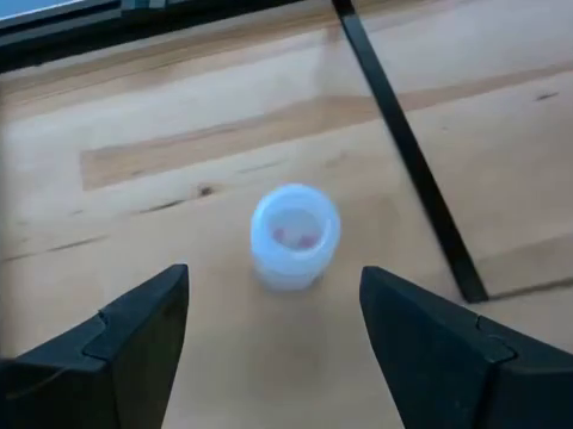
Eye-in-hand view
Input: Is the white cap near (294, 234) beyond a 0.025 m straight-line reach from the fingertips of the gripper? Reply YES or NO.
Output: YES
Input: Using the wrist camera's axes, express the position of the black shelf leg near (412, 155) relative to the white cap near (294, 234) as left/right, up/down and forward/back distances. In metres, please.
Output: right: 0.071; up: 0.041; forward: 0.049
